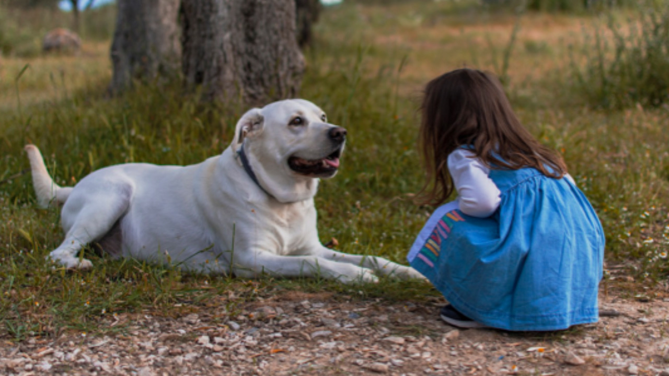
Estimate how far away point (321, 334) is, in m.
2.74
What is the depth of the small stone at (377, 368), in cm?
240.8
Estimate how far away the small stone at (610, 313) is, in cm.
290.2
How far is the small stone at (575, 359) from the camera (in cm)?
242.2
